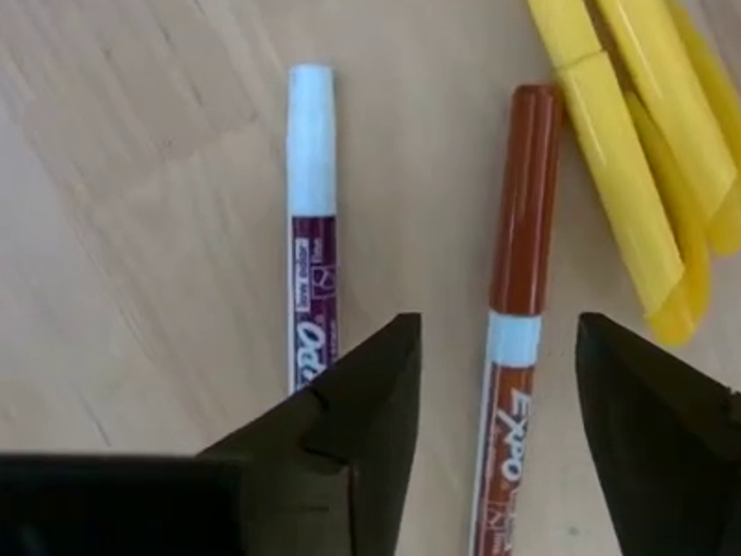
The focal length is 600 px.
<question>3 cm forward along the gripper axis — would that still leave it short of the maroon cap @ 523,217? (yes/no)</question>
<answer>No</answer>
